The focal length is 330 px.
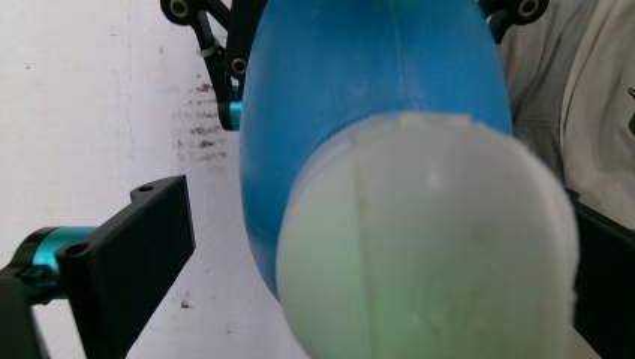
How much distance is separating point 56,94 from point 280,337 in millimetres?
271

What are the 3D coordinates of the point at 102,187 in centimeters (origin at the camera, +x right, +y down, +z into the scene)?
(-17.6, 0.7, 26.5)

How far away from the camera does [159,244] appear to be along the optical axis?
0.081 meters

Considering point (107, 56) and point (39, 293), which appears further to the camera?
point (107, 56)

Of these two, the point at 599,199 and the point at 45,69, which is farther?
the point at 599,199

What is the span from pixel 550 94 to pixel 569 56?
4.6 cm

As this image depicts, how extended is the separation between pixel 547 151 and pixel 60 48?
508 mm

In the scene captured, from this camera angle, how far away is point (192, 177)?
0.268m

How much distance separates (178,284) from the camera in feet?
0.883

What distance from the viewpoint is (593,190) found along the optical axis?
348 millimetres

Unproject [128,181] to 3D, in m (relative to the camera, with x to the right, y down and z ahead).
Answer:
(-0.156, 0.002, 0.265)

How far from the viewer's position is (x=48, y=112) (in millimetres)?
261

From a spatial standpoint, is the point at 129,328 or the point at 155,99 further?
the point at 155,99

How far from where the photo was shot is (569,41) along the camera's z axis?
0.378 m

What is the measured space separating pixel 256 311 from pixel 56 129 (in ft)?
0.728

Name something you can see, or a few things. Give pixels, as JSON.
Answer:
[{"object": "cap", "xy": [427, 240]}]

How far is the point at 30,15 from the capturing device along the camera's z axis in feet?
0.846

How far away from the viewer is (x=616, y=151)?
34.0cm
